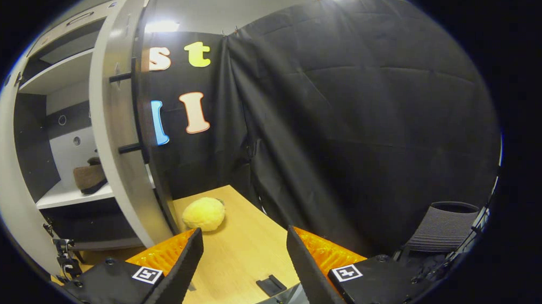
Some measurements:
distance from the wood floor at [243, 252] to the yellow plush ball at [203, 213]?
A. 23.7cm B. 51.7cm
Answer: A.
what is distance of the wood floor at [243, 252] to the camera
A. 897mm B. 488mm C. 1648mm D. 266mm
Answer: B.
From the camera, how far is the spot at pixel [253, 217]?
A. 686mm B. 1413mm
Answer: A.
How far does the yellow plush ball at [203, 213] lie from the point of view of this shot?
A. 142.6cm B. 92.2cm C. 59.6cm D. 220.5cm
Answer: C.
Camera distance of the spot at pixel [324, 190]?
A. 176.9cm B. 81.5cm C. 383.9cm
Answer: B.
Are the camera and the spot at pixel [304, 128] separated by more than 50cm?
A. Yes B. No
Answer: A.
